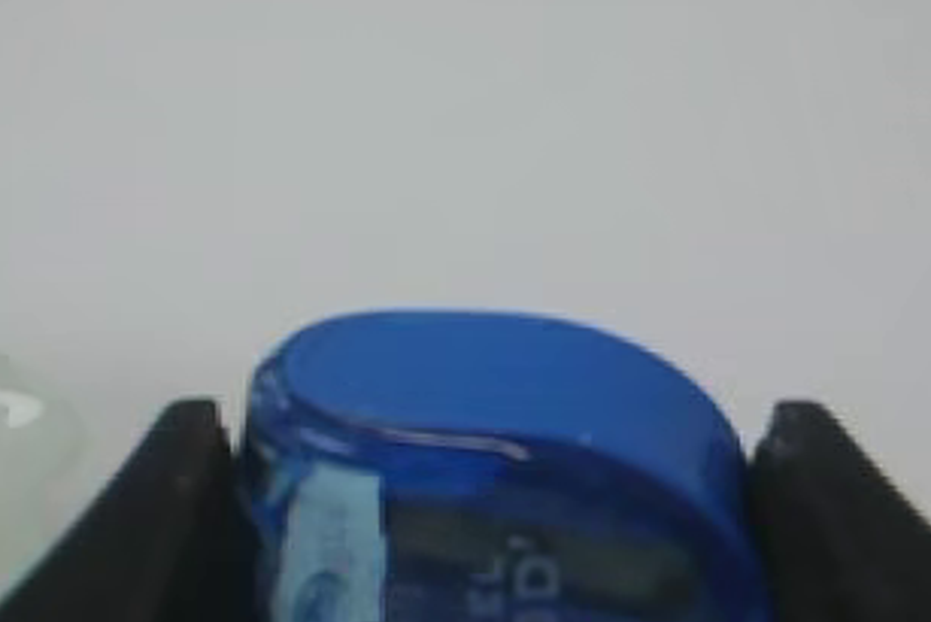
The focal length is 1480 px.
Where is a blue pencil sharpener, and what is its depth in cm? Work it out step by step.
Pixel: (501, 565)
Endpoints: (256, 567), (759, 567)
Span in pixels = 759 − 256 = 503 px
True span ≈ 3.5 cm
Depth = focal length × true span ÷ span in pixels = 1480 × 3.5 ÷ 503 = 10.3 cm
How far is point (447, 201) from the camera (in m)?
0.495
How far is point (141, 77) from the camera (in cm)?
58.8
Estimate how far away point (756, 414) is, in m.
0.392
